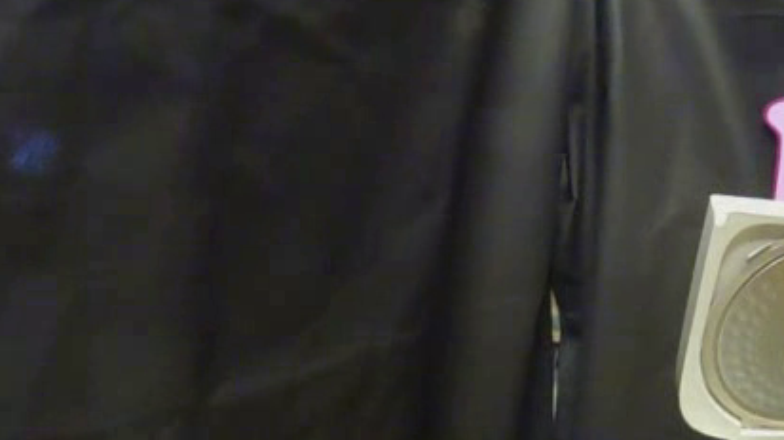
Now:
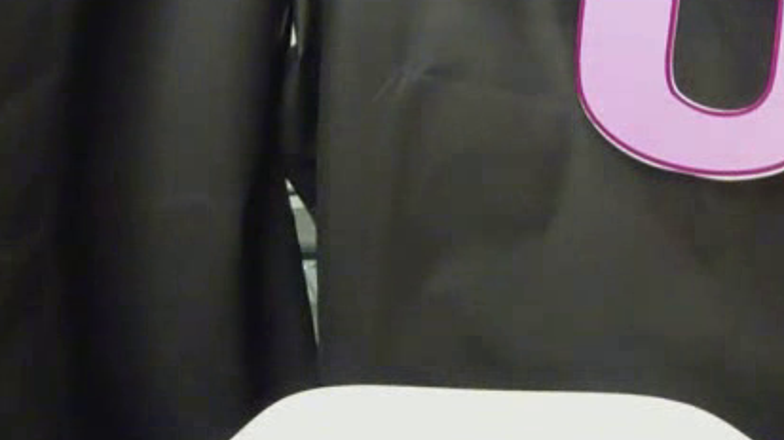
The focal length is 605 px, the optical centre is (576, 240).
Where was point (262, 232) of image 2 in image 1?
[541, 332]
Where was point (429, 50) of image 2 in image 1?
[675, 201]
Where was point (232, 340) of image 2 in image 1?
[511, 417]
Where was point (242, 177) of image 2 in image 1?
[538, 288]
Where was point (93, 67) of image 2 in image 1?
[451, 194]
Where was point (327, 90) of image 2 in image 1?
[599, 226]
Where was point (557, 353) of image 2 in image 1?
out of view
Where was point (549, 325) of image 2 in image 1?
hidden
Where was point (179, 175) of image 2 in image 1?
[498, 283]
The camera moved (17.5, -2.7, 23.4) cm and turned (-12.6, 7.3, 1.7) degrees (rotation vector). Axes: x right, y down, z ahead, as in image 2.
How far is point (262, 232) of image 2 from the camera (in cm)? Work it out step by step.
Match in image 1: (541, 332)
Lens distortion: too large to triangulate
Depth by eye ≈ 56.7 cm
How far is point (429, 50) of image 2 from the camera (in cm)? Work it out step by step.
Match in image 1: (675, 201)
Lens distortion: too large to triangulate
Depth by eye ≈ 57.1 cm
